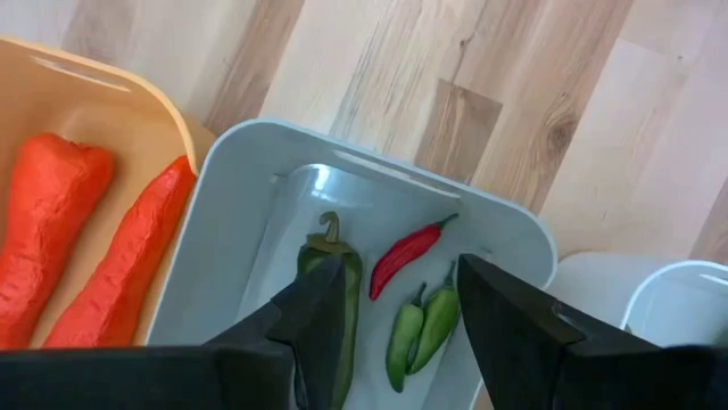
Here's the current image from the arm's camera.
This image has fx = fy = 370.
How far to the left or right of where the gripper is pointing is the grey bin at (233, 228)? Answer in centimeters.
Probably 7.6 cm to the left.
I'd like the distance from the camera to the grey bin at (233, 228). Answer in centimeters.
Estimated at 17.9 cm.
